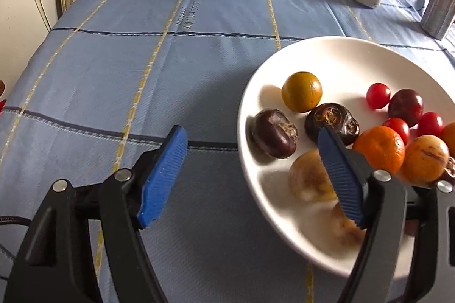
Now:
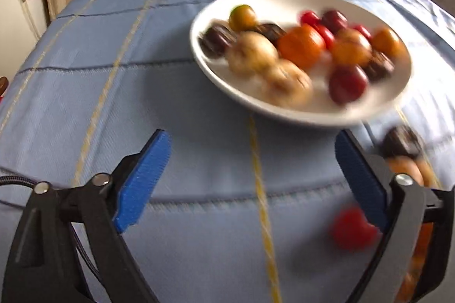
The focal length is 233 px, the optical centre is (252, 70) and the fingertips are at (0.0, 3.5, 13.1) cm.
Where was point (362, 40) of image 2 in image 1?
[442, 148]
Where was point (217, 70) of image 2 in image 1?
[269, 189]
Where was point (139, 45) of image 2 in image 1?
[154, 101]
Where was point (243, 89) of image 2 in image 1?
[303, 224]
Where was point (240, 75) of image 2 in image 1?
[302, 201]
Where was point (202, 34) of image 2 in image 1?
[252, 123]
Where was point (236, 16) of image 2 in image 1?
[295, 89]
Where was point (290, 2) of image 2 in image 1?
[353, 59]
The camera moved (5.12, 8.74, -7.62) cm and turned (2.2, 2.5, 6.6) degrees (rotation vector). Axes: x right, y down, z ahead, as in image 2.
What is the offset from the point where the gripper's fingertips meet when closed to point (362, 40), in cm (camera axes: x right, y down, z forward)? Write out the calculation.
Same point in image 1: (442, 148)
Lens distortion: too large to triangulate
Depth ≈ 21.8 cm
Right of the camera ≈ 11.2 cm
Down from the camera ≈ -3.1 cm
From the fingertips = (right, down, depth) - fingertips = (11.2, -3.1, 21.8) - (0.0, 3.5, 13.1) = (11.2, -6.6, 8.7) cm
Between the fingers? no
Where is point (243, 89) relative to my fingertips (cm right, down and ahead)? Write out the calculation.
Same point in image 1: (303, 224)
Lens distortion: too large to triangulate
Depth ≈ 21.2 cm
Right of the camera = (x - centre x) · depth / focal length = (243 - 252) · 21.2 / 233 = -0.8 cm
Down from the camera = (y - centre y) · depth / focal length = (89 - 70) · 21.2 / 233 = 1.7 cm
From the fingertips = (right, down, depth) - fingertips = (-0.8, 1.7, 21.2) - (0.0, 3.5, 13.1) = (-0.8, -1.8, 8.1) cm
Between the fingers? no
